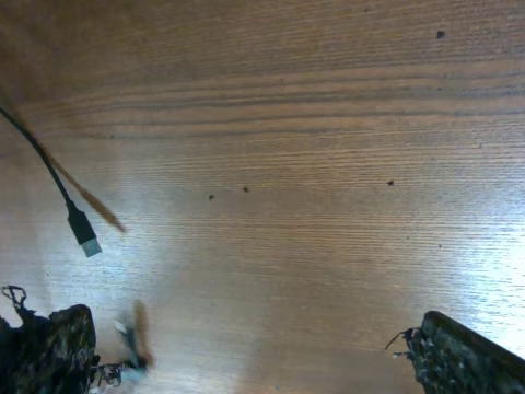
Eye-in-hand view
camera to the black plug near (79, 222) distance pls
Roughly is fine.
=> 312 mm
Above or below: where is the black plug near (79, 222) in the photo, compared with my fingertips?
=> Above
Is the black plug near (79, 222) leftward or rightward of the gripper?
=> Left
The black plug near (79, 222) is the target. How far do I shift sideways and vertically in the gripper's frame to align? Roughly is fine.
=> Left: 160 mm / down: 80 mm
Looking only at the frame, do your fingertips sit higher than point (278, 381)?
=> Yes
